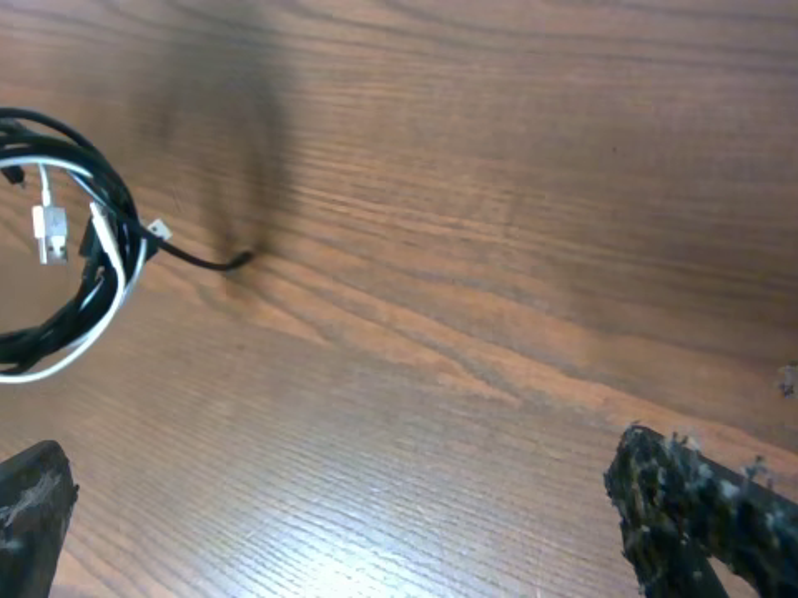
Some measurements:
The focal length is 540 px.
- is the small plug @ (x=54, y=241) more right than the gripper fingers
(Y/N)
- N
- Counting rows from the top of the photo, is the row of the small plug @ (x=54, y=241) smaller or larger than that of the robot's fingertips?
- smaller
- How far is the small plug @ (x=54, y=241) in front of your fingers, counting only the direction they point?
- ~150 millimetres
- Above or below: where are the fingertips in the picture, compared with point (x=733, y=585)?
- above
